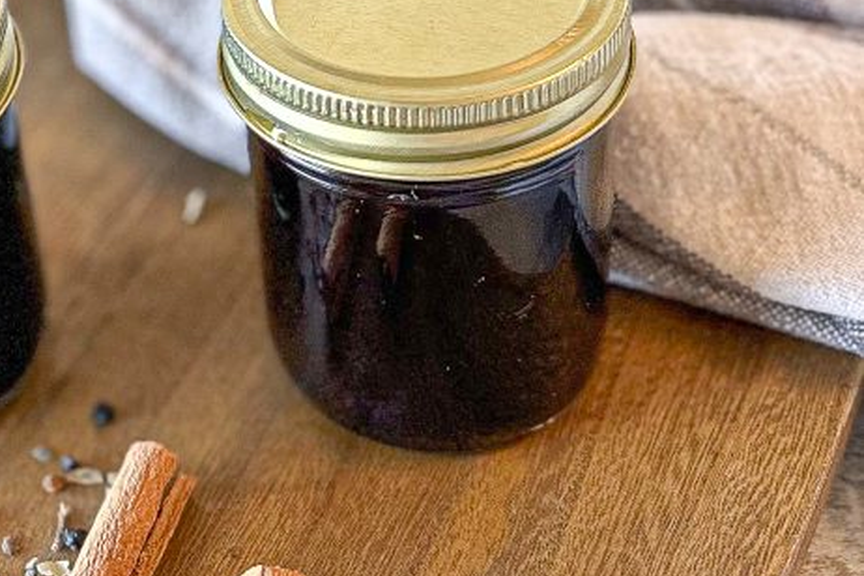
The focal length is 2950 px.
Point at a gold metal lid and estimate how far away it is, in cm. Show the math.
Position in the image: (425, 30)
Opposite edges: (223, 38), (629, 23)
Size in pixels = √((629 − 223)² + (38 − 23)²) = 406 px
Real size ≈ 7.3 cm
Distance from the camera = focal length × real size / size in pixels = 2950 × 7.3 / 406 = 53.0 cm
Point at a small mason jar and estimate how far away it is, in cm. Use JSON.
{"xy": [434, 154], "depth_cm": 51.5}
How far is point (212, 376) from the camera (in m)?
0.601
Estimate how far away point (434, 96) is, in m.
0.509
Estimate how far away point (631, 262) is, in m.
0.591
